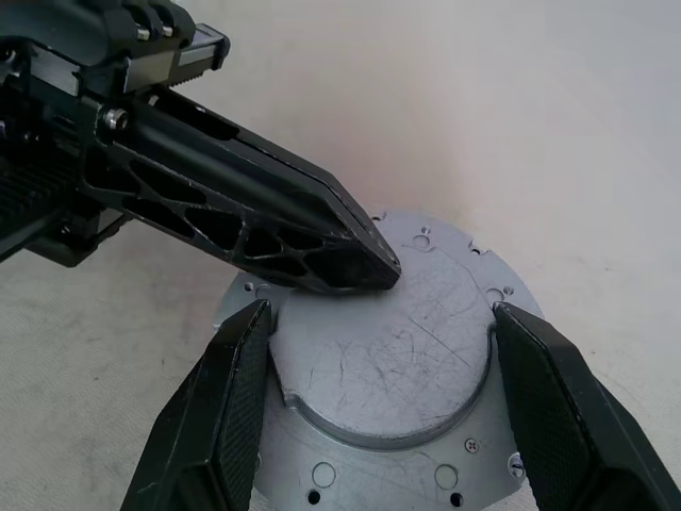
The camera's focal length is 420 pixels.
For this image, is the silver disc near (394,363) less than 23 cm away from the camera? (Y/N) Y
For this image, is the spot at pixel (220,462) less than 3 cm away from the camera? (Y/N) N
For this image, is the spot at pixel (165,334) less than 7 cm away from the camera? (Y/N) N
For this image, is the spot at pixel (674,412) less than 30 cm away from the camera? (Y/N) Y
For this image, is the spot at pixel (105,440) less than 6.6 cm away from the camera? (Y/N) N
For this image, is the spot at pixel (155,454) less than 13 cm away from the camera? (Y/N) Y
